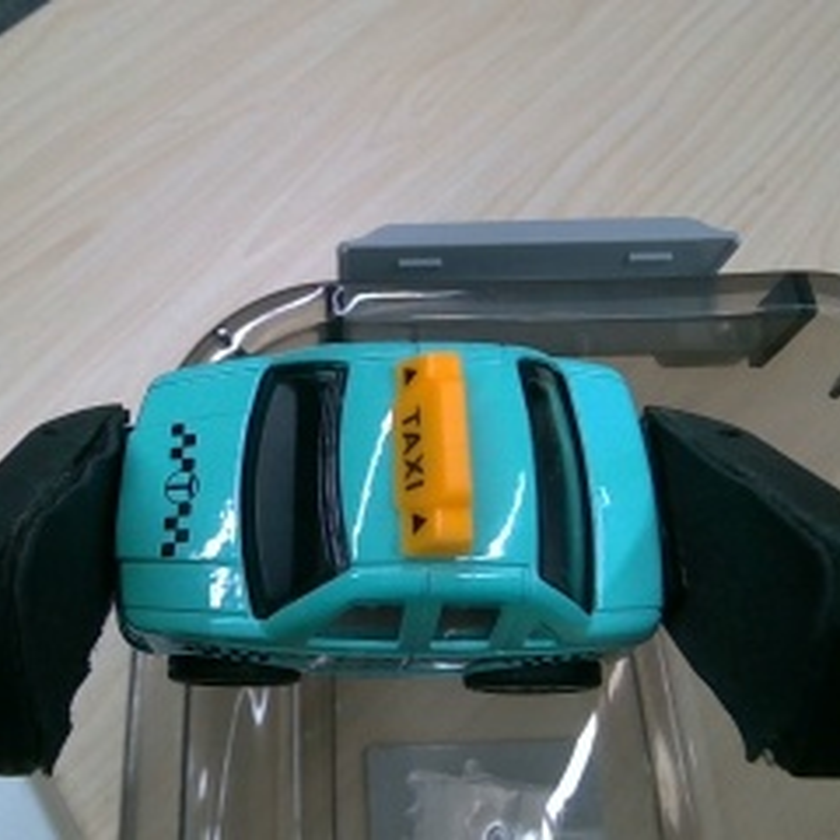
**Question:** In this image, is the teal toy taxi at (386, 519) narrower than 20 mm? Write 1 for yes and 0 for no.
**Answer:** 0

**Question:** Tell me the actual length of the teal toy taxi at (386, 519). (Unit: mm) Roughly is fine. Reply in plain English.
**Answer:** Around 61 mm long.

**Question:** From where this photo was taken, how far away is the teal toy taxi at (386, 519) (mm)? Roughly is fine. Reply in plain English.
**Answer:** The camera is 80 mm from the teal toy taxi at (386, 519).

